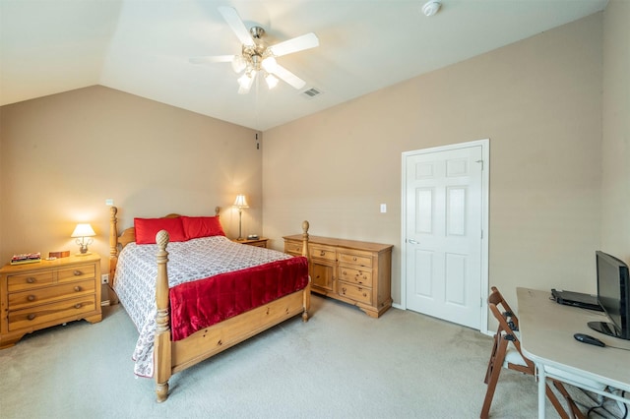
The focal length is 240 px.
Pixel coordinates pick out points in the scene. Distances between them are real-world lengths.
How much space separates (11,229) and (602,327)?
511 cm

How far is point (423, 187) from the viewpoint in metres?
2.96

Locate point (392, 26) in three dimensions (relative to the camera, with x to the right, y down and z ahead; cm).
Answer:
(68, -161, 211)

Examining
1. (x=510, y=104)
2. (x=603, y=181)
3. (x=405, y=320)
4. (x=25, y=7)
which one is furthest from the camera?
(x=405, y=320)

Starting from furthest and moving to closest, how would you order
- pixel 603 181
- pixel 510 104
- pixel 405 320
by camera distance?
pixel 405 320
pixel 510 104
pixel 603 181

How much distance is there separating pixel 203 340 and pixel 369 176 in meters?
2.72

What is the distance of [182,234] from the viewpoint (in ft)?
11.9

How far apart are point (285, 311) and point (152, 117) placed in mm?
3438

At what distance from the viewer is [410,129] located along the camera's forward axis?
3043 mm

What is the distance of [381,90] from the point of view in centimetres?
329

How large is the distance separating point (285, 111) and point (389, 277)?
121 inches

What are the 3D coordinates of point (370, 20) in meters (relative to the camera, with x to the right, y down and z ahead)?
(0.47, -1.61, 2.04)

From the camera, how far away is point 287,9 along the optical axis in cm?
190

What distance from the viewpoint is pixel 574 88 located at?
6.88 feet

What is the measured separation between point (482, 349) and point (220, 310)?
2430 mm

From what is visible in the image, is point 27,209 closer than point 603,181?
No

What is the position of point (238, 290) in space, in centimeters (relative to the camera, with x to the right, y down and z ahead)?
(-67, 72, 213)

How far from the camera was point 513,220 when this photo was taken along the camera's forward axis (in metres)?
2.38

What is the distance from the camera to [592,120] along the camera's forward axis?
2033mm

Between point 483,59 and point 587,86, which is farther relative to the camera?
point 483,59

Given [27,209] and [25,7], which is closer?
[25,7]

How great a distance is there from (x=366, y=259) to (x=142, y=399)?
7.91 feet

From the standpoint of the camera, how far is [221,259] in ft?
8.77
